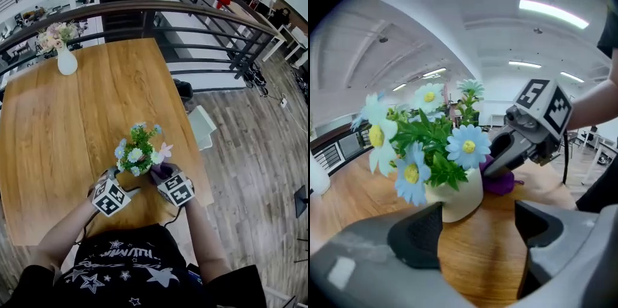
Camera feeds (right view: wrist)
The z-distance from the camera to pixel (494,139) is 18.3 cm.
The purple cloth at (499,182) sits 15.7 cm from the camera.
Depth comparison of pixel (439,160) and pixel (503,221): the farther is pixel (503,221).
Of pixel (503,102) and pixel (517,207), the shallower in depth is pixel (517,207).
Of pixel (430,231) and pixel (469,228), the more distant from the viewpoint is pixel (469,228).
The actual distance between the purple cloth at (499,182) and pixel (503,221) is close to 6.9 cm.
